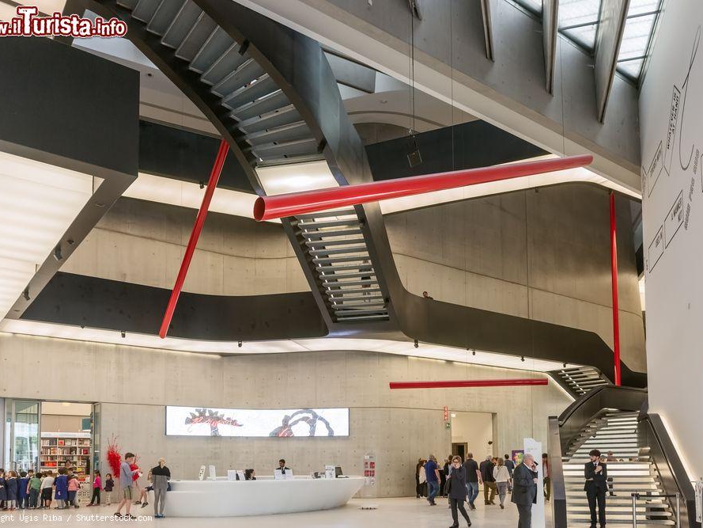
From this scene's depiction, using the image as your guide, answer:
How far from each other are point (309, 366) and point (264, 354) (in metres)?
1.51

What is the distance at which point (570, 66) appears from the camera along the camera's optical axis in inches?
558

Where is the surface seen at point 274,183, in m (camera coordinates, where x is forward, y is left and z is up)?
(15.50, 1.56, 1.63)

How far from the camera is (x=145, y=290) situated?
67.1ft

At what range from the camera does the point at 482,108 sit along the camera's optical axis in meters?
13.0

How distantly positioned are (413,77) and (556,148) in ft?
13.6

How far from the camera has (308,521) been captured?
49.3 feet

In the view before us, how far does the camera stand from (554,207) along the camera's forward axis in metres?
29.2

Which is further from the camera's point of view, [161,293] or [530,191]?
[530,191]

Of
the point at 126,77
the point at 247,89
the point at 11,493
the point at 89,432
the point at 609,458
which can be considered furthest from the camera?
the point at 89,432

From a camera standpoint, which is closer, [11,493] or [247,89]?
[247,89]

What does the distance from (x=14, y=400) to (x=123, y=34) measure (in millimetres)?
12863

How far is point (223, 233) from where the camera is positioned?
983 inches

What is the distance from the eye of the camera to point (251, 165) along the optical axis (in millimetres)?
14967

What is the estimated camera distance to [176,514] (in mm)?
16134

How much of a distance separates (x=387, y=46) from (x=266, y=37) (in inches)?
71.8

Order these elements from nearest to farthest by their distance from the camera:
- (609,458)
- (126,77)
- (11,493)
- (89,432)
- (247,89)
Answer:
(126,77) → (247,89) → (609,458) → (11,493) → (89,432)

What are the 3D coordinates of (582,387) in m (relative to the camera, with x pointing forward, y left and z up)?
(28.83, -8.71, -4.65)

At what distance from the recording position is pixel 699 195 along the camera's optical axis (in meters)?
10.5

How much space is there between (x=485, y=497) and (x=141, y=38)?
1551 cm

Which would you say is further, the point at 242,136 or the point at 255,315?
the point at 255,315

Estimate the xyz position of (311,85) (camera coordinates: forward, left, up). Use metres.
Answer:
(12.59, 0.65, 2.92)

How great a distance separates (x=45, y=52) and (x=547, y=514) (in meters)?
13.1
